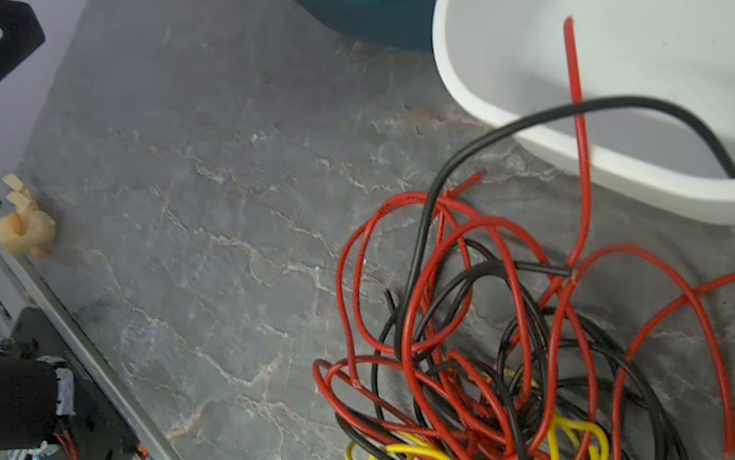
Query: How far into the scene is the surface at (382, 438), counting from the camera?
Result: 196 mm.
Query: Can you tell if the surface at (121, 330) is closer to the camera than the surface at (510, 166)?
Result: Nope.
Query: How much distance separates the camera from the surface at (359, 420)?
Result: 199 mm.
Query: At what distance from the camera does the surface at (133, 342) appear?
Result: 393 mm.
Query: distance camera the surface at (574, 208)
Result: 227 mm.
